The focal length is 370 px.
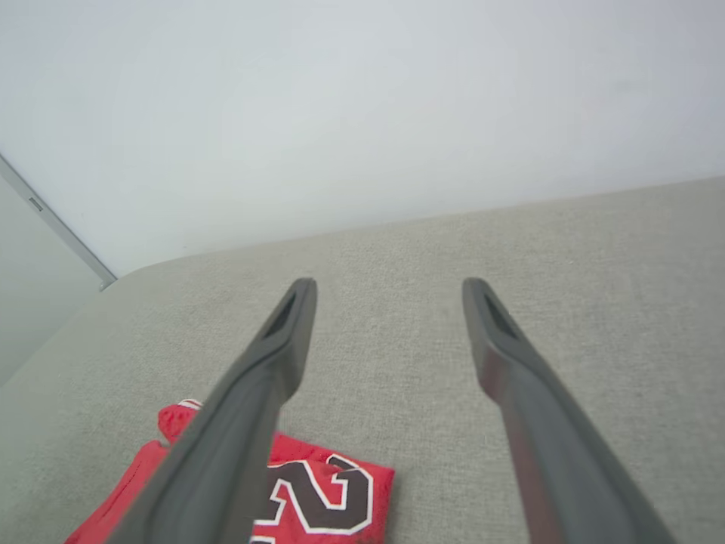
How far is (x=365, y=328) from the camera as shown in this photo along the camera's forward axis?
35.1cm

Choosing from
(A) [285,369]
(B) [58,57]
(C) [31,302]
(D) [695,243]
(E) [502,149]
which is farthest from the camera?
(C) [31,302]

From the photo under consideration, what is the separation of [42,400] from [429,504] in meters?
0.49

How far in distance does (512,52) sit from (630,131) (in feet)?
0.66

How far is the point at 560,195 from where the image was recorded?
56.7 centimetres

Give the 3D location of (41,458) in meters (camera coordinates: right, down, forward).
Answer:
(-0.319, 0.185, 0.372)

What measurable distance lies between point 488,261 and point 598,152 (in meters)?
0.31

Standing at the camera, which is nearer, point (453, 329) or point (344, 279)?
point (453, 329)

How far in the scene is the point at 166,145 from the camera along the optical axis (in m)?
0.73

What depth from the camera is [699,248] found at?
0.29m

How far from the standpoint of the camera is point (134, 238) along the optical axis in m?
0.95

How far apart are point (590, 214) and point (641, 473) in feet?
0.90

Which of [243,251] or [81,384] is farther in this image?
[243,251]

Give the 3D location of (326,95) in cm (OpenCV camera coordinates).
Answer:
(-5.7, -27.9, 58.1)

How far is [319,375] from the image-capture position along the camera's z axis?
1.065 feet

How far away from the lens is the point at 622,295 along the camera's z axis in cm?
28.1

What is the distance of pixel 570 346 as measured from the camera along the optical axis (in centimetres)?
26.2

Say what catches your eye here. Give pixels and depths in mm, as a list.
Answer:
- garment (327,491): 217 mm
